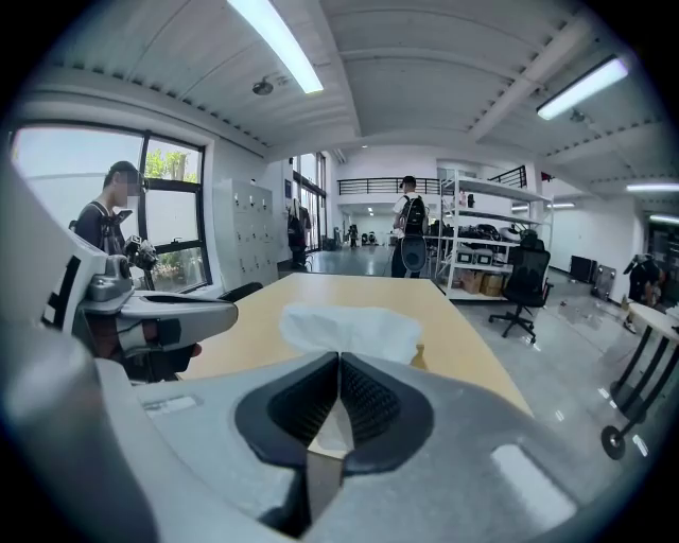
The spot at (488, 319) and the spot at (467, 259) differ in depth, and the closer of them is the spot at (488, 319).
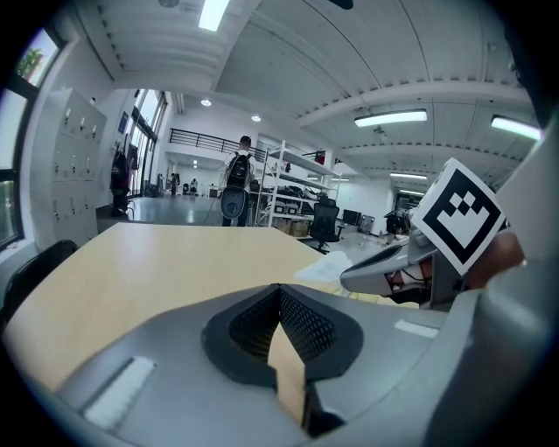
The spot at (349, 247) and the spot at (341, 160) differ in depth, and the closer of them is the spot at (349, 247).
